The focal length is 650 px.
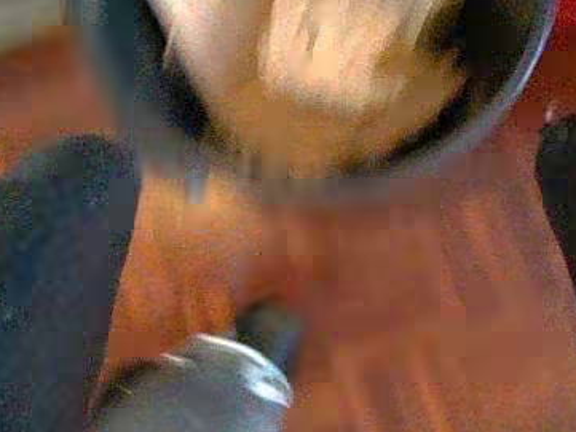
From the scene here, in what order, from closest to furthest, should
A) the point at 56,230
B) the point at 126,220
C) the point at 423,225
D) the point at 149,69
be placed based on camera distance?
the point at 56,230 < the point at 126,220 < the point at 149,69 < the point at 423,225

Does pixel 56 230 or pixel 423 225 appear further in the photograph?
pixel 423 225

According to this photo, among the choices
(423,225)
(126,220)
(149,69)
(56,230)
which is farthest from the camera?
(423,225)

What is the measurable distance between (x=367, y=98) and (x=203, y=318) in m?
0.30

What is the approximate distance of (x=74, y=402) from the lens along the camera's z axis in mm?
72

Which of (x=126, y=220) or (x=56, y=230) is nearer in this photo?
(x=56, y=230)

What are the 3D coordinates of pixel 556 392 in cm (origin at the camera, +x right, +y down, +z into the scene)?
(26.9, 17.8, 63.5)

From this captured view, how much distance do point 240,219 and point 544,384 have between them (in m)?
0.35

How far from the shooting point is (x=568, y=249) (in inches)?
3.60

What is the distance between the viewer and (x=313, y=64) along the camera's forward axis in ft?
1.68

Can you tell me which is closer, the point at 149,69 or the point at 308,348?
the point at 149,69

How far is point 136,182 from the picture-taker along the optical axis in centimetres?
10.2

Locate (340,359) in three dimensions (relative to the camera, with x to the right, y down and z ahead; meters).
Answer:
(0.055, 0.146, 0.661)

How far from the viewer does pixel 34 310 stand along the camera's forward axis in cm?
6.5

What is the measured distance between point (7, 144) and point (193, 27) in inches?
12.39

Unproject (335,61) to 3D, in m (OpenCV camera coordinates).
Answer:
(0.038, -0.123, 0.508)

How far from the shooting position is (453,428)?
646 millimetres

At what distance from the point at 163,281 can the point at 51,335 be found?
614mm

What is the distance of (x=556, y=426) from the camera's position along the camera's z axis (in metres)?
0.63

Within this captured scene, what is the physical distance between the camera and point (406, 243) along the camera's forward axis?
2.149 ft

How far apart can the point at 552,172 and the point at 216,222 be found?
0.59 meters

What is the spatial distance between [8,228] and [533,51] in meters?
0.39

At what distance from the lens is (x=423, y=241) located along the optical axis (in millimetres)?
654
